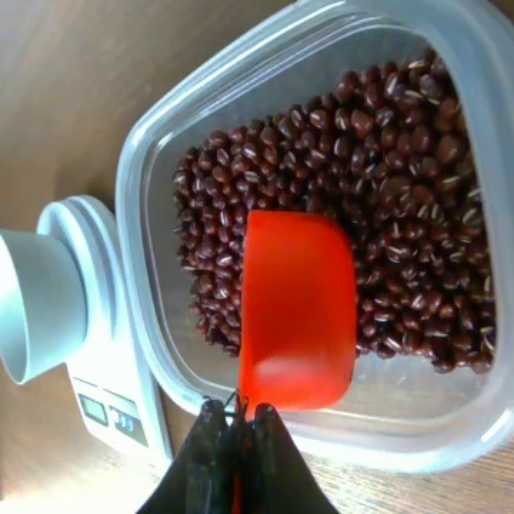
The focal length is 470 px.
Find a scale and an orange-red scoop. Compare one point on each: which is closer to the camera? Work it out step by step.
Scale: at (116, 391), depth ≈ 36.8 cm
Orange-red scoop: at (297, 356), depth ≈ 10.8 cm
Compare the depths: 10.8 < 36.8
Closer to the camera: orange-red scoop
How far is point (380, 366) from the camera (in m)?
0.151
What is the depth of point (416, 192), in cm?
12.9
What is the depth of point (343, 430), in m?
0.123
